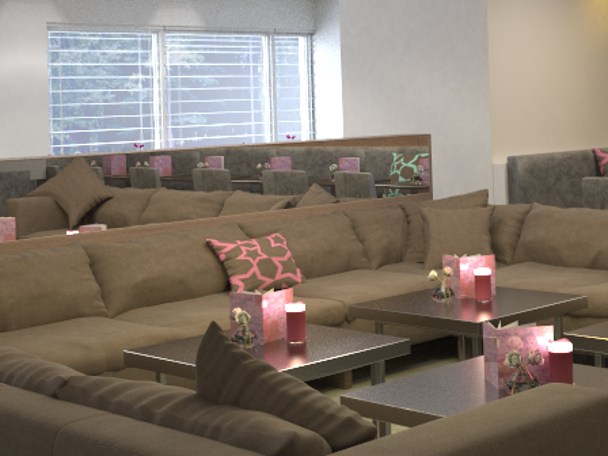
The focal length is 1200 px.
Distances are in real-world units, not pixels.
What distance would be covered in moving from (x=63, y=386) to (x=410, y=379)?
47.8 inches

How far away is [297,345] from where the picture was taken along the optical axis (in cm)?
397

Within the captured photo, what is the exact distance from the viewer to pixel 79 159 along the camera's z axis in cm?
514

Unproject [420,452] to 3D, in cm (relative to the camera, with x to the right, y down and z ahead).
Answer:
(19, 35, 197)

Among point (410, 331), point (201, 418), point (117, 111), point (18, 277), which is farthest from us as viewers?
point (117, 111)

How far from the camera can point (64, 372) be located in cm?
259

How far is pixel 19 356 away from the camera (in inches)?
110

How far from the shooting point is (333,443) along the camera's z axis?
6.93 feet

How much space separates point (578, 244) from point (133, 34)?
336 inches

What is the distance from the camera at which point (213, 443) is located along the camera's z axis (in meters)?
2.09

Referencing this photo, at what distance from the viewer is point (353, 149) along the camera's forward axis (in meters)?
6.19

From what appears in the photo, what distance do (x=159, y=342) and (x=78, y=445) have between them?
2.22m

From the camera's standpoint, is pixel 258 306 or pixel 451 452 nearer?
pixel 451 452

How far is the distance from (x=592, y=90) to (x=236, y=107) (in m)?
7.03

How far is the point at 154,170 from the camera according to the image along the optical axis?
539 centimetres

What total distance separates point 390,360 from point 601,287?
1.15m

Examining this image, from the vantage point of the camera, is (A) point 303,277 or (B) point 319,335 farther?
(A) point 303,277

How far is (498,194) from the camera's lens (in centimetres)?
693

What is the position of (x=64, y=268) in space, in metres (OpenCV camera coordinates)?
(-0.91, 0.14, 4.79)

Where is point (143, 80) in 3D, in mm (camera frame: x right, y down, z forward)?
(-1750, -1610, 13210)

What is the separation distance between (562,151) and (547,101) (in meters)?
0.33

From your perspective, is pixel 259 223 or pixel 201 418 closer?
pixel 201 418

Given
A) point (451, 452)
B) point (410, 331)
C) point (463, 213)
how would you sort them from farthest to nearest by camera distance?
point (463, 213), point (410, 331), point (451, 452)
